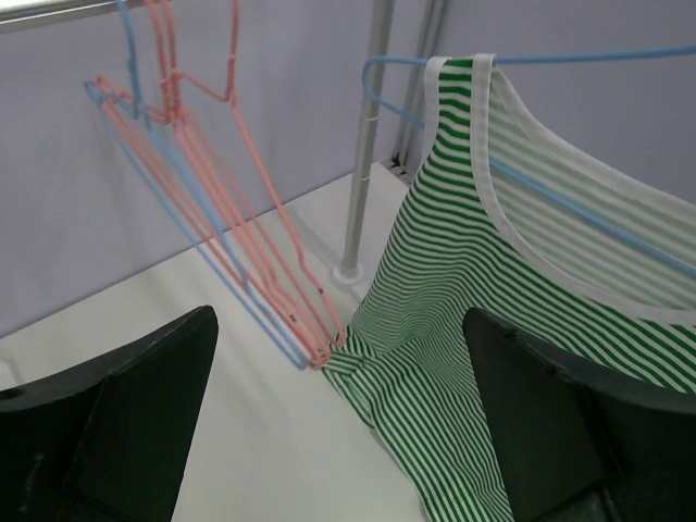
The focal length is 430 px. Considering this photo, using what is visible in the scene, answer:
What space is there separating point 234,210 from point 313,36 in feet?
1.024

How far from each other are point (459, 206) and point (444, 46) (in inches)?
23.55

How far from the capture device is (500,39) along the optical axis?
0.697m

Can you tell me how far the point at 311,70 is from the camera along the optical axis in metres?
0.683

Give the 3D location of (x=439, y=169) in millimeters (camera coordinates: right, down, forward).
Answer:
(66, -70, 308)

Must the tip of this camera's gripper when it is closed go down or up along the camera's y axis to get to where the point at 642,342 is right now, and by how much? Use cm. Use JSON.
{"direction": "down", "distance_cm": 3.1}

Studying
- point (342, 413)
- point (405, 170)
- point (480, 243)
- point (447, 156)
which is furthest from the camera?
point (405, 170)

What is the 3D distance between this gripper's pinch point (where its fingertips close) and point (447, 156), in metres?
0.192

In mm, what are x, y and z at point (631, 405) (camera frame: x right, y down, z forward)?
(45, 22, 67)

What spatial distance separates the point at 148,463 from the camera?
99 mm

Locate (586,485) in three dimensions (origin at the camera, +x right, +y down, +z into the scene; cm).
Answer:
(4.4, 4.1, 7.8)

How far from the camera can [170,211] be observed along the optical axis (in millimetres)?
674

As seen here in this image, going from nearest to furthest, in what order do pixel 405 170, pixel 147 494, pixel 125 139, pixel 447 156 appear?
pixel 147 494 → pixel 447 156 → pixel 125 139 → pixel 405 170

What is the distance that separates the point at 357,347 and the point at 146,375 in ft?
1.744

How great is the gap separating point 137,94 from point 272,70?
0.202 meters

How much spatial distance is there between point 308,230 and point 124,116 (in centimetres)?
38.2

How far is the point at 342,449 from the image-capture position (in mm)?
593

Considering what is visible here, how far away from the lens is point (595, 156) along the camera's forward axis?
66.6 centimetres

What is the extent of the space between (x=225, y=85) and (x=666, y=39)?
582mm

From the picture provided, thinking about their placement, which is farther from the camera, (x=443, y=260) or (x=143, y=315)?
(x=143, y=315)

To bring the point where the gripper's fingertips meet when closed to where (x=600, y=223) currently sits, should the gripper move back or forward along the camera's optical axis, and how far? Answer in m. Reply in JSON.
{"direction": "forward", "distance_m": 0.107}

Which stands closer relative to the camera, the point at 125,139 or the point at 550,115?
the point at 125,139

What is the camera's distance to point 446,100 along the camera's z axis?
278 mm

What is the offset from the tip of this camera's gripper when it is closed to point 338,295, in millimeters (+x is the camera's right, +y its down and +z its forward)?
(-17, 34, 599)

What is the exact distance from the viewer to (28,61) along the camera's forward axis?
43.7cm

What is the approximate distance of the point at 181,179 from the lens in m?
0.655
